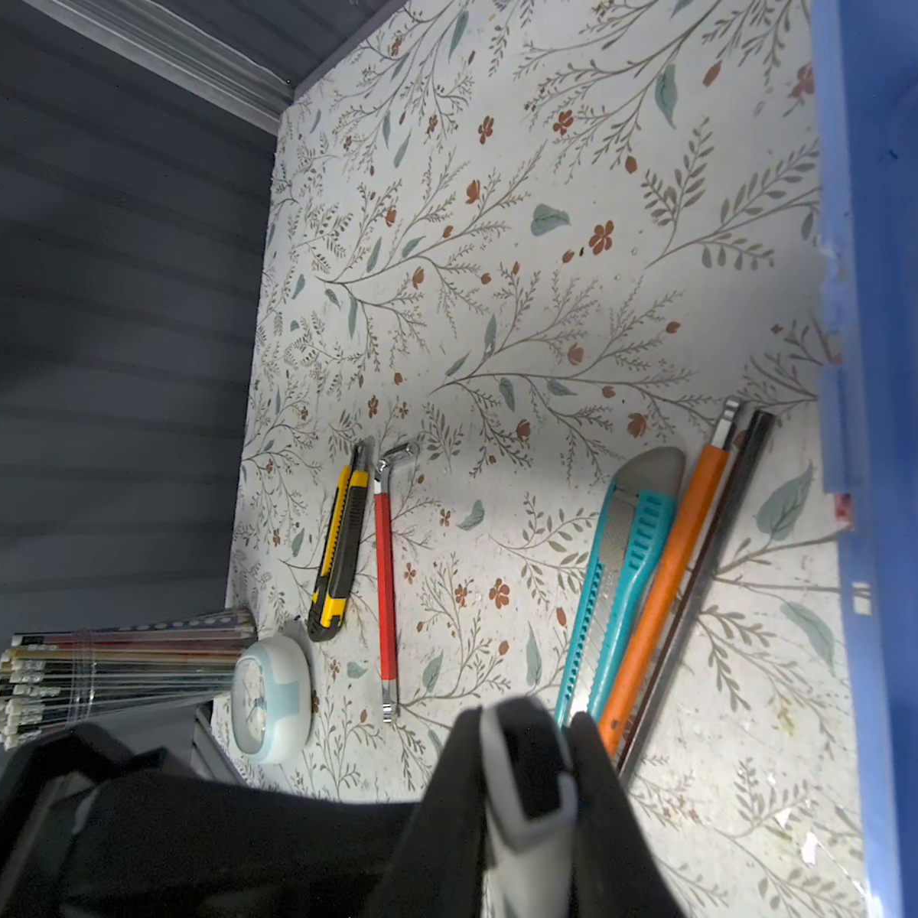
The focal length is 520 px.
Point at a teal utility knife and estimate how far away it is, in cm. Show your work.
Position in the image: (639, 511)
Edges: (586, 576), (643, 594)
Span in pixels = sqrt((643 - 586)^2 + (594 - 576)^2) = 60 px
Actual span: about 2.9 cm
Depth = focal length * actual span / span in pixels = 520 * 2.9 / 60 = 25.1 cm
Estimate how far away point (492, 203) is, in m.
0.35
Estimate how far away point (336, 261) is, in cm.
49.4
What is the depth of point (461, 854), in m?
0.06
